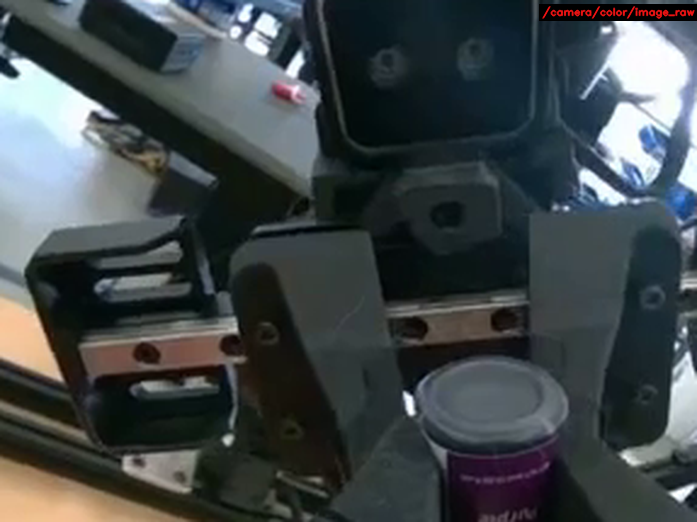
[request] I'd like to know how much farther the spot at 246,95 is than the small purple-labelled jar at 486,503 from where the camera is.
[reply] 1000 millimeters
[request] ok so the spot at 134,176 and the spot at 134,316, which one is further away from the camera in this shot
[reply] the spot at 134,176
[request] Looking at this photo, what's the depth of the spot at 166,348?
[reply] 184 millimeters
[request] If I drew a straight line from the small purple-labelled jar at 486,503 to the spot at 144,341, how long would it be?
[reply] 113 millimeters
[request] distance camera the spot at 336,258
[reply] 158 millimeters
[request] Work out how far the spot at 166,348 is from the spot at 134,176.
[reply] 3386 millimeters
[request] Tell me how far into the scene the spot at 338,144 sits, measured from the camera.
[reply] 180 millimeters
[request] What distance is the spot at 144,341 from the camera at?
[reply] 183 millimeters
